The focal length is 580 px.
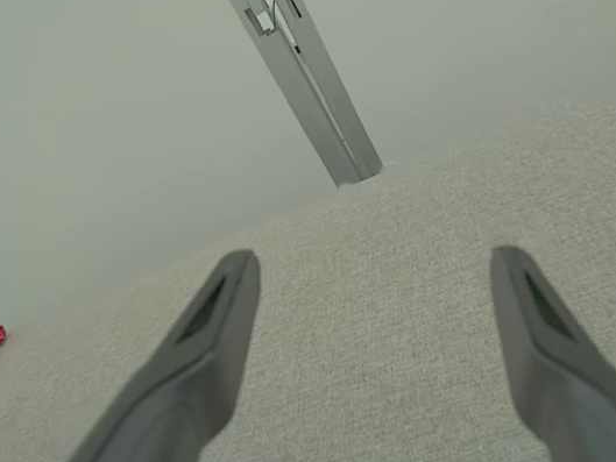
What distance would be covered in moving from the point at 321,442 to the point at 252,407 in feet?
0.179

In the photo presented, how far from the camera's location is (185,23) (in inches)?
28.44

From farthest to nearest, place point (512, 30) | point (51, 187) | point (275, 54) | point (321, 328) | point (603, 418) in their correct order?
1. point (51, 187)
2. point (275, 54)
3. point (512, 30)
4. point (321, 328)
5. point (603, 418)

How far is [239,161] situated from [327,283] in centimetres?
48.0

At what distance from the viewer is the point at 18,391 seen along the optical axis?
0.466m

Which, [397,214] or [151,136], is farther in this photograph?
[151,136]

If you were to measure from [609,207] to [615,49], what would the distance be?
47.9 cm

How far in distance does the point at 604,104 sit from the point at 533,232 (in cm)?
15.4

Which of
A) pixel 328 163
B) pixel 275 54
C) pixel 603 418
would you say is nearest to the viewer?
pixel 603 418

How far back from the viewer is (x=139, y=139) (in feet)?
2.675

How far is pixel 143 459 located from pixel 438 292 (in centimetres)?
25.2

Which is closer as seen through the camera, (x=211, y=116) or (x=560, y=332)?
(x=560, y=332)

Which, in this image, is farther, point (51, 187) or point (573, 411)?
point (51, 187)

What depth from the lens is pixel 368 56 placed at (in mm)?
715

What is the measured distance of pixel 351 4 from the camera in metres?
0.685

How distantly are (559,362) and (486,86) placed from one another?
2.276ft

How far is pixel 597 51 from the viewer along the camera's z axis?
672mm

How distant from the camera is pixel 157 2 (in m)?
0.713

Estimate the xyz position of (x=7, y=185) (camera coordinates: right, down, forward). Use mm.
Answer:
(-443, -67, 883)

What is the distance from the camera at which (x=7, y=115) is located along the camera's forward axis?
0.820m

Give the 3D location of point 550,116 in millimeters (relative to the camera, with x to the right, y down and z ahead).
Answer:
(183, -86, 420)

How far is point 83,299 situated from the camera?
22.58 inches

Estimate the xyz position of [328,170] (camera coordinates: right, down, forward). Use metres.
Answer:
(0.031, -0.085, 0.807)
